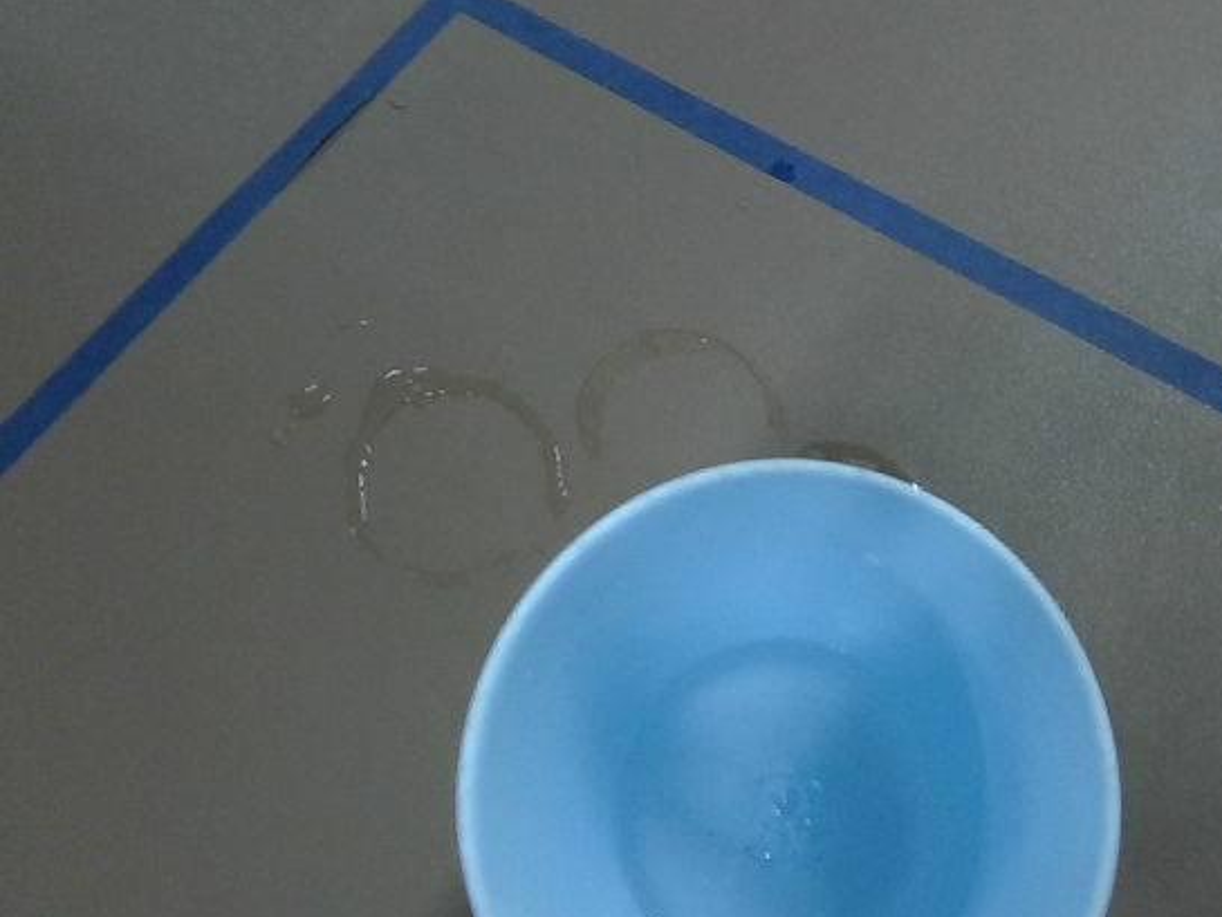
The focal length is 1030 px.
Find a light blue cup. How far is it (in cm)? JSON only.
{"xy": [790, 758], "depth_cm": 19.6}
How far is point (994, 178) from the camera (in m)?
0.247
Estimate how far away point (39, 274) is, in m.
0.250
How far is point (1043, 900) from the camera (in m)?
0.126
